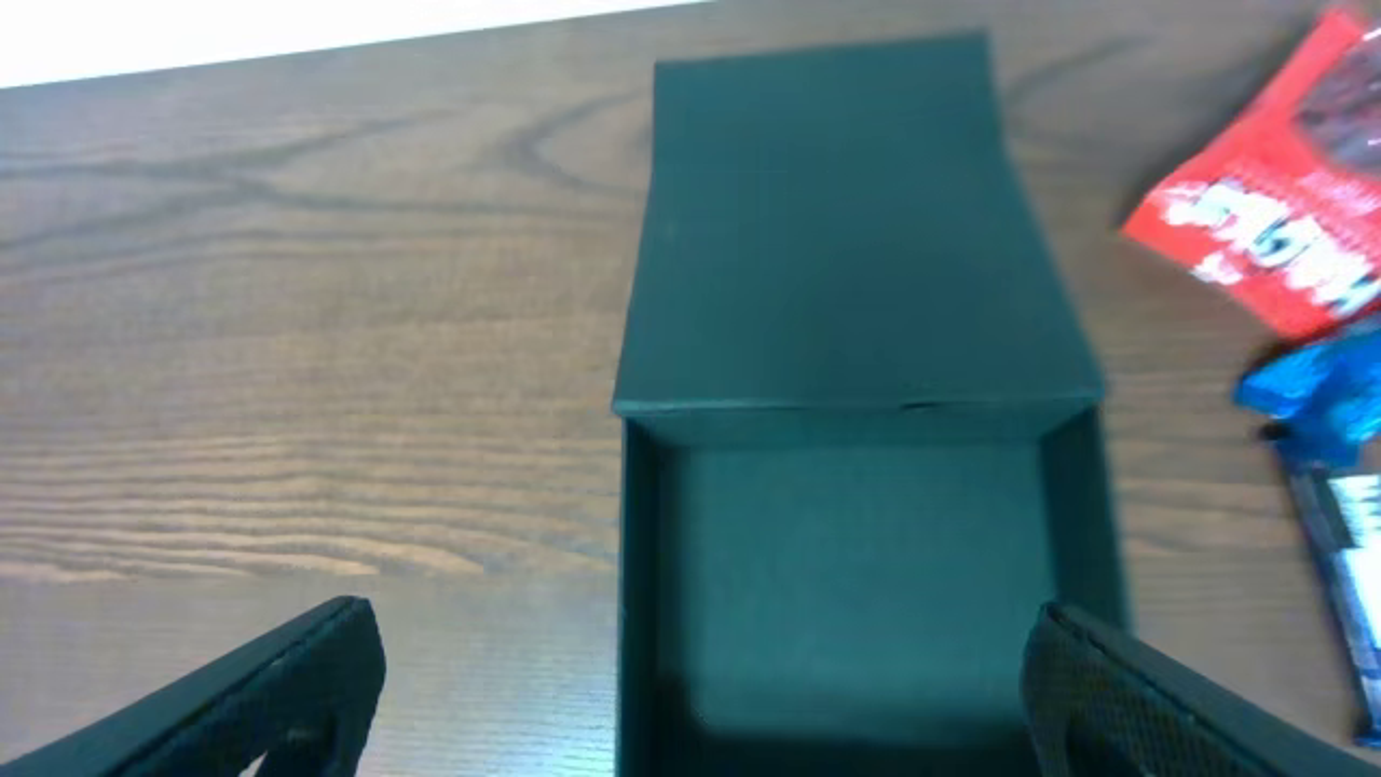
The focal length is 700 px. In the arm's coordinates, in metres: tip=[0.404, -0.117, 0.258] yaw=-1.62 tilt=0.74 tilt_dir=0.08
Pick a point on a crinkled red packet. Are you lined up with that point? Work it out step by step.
Crinkled red packet: at (1263, 214)
Where the gripper would land if lowered vertically: (753, 604)
Gap right in the picture: about 0.245 m
Gap up in the picture: about 0.179 m
Picture right, in the arm's axes = (cos(yaw), sin(yaw)) = (cos(-1.62), sin(-1.62)) = (-0.049, -0.999)
Picture up, in the arm's axes = (-sin(yaw), cos(yaw)) = (0.999, -0.049)
Move = gap right * picture right + gap up * picture up = 0.245 * (-0.049, -0.999) + 0.179 * (0.999, -0.049) = (0.167, -0.254) m
Goal = tip + move = (0.404, -0.117) + (0.167, -0.254) = (0.571, -0.371) m
Distance to move = sqrt(0.167^2 + (-0.254)^2) = 0.304 m
Lined up (within 0.02 m)? 0.304 >= 0.02, so no
